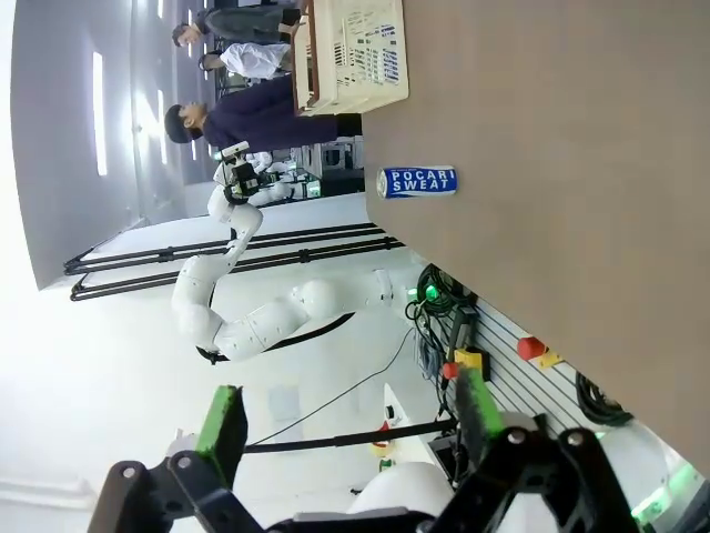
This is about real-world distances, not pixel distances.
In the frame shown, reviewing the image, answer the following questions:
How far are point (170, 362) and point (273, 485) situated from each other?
1061 millimetres

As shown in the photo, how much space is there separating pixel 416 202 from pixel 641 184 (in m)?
0.576

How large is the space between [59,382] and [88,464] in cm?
63.9

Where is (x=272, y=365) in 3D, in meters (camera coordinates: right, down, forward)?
(-0.452, 0.507, 2.152)

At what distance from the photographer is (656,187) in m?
0.282

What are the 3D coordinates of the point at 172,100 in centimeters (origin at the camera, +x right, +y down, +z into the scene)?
(-254.7, -244.4, 485.7)

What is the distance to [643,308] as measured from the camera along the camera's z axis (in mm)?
314

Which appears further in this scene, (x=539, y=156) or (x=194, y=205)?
(x=194, y=205)

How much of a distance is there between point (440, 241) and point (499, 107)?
0.310m

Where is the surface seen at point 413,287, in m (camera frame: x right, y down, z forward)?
(0.166, 0.035, 1.107)

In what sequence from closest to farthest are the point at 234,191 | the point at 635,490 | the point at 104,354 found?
the point at 635,490
the point at 234,191
the point at 104,354

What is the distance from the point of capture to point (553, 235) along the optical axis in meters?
0.443

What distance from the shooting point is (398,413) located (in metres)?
1.277

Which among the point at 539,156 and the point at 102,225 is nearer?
the point at 539,156

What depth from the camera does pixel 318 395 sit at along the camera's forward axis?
2285 millimetres

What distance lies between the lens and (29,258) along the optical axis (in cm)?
174.9

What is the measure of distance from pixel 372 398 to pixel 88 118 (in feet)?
9.773

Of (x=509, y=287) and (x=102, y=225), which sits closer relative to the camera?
(x=509, y=287)

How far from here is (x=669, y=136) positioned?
25.4 centimetres

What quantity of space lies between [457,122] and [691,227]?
0.449m

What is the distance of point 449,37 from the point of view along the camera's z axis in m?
0.588

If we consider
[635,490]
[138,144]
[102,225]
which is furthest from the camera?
[138,144]

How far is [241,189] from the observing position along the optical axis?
113.1cm
